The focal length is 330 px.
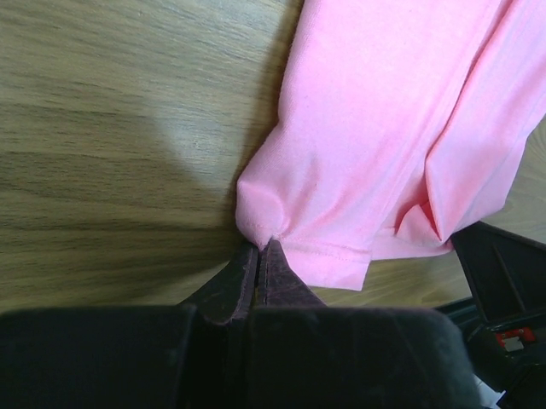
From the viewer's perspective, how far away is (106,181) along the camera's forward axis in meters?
0.103

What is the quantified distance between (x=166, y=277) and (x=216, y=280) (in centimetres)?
4.6

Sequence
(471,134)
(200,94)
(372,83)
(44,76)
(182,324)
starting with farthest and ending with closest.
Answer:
(471,134) > (372,83) > (200,94) > (44,76) > (182,324)

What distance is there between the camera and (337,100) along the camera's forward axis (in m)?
0.134

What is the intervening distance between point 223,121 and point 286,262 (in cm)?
5.3

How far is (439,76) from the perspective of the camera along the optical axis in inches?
6.30

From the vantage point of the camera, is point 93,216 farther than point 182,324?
Yes

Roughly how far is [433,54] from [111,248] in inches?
6.25

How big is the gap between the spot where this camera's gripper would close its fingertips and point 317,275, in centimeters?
4.0

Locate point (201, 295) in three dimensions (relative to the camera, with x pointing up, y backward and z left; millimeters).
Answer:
(-22, -85, 19)

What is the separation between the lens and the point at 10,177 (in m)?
0.089

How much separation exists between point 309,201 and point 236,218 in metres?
0.034

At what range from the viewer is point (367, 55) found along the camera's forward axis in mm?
132

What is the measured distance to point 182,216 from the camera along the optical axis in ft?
0.406

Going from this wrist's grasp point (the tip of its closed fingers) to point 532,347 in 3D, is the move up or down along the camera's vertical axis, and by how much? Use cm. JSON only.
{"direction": "down", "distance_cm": 6.5}

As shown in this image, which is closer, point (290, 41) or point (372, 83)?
point (290, 41)

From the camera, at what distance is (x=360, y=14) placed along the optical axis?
0.401ft

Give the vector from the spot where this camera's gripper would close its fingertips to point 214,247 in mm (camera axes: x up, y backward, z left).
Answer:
(0, 11, 19)

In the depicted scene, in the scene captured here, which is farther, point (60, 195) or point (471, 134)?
point (471, 134)

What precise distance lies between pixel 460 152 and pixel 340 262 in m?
0.097

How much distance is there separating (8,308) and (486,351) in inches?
17.83

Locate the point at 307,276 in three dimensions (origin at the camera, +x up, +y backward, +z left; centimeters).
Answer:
(-3.4, -16.9, -1.6)

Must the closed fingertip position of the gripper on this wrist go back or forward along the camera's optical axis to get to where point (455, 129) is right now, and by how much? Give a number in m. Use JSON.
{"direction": "forward", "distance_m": 0.033}

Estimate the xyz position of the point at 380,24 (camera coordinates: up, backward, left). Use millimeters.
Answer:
(72, -129, -41)

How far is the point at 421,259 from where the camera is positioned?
9.99 inches

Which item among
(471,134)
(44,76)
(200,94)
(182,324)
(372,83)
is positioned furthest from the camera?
(471,134)

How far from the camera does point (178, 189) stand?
0.386ft
